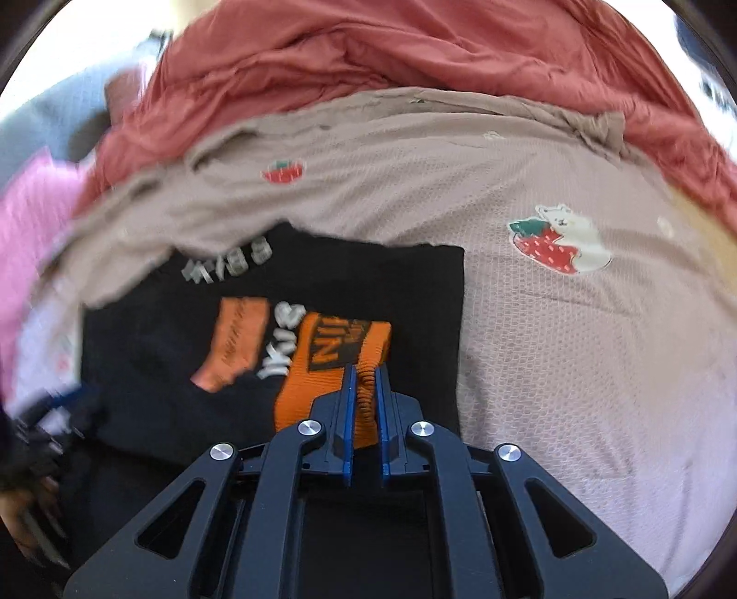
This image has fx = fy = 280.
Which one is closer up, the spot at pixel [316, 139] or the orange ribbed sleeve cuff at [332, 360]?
orange ribbed sleeve cuff at [332, 360]
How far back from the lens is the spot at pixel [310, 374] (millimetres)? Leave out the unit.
142
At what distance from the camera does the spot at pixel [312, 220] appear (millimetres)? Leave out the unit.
248
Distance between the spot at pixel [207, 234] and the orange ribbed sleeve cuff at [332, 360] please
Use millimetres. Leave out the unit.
222
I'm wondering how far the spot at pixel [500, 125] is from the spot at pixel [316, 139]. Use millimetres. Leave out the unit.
266
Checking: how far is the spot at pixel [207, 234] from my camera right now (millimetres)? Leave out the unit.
267
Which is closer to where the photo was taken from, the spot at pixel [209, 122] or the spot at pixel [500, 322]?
spot at pixel [500, 322]
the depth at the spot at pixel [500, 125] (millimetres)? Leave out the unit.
313
